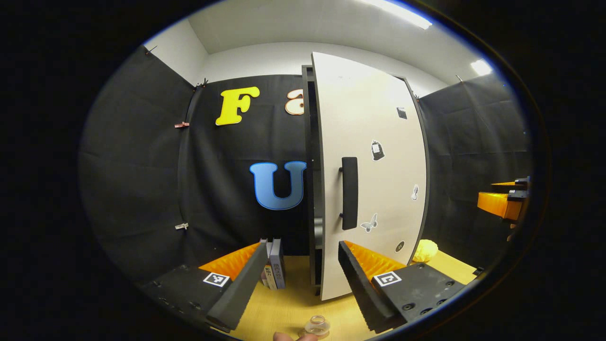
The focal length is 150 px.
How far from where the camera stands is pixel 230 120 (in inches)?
32.26

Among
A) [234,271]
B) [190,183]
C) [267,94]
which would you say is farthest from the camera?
[267,94]

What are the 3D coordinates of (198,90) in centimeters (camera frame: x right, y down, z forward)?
(-79.0, -70.9, 78.9)

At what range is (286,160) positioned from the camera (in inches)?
33.02

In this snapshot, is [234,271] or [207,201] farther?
[207,201]

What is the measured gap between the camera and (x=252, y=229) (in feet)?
2.662

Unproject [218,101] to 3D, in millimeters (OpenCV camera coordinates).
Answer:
(-572, -545, 812)

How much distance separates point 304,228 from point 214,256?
703 millimetres

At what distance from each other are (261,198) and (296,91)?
0.804 m

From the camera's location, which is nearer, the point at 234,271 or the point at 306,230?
the point at 234,271

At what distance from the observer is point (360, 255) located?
0.342 ft

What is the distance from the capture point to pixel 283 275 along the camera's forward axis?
0.483 metres

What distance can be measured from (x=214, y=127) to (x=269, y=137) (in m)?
0.383

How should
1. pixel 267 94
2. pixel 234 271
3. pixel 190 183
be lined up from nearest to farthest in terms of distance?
pixel 234 271, pixel 190 183, pixel 267 94

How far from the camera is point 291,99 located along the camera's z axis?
868mm

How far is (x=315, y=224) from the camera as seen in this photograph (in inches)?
15.09

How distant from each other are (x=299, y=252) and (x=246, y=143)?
81.9cm

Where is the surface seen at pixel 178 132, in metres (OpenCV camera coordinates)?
(-0.792, -0.289, 0.701)

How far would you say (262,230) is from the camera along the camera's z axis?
81.5 centimetres

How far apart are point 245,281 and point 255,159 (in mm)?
801

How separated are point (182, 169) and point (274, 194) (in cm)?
61.6

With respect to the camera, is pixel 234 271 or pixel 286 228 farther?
pixel 286 228

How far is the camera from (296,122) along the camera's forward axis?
33.75 inches
